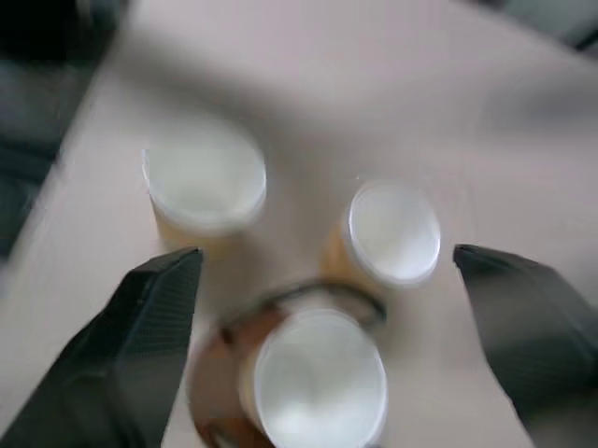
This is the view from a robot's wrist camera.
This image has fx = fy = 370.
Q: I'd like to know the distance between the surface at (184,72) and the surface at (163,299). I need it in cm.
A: 33.1cm or so.
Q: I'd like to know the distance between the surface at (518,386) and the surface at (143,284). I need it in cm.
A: 7.9cm or so.
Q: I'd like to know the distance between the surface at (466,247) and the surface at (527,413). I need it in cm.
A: 4.1cm or so.
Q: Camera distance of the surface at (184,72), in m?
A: Somewhere near 0.352m.
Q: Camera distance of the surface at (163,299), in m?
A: I'd estimate 0.073m.
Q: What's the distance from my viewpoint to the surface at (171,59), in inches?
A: 13.9in or so.
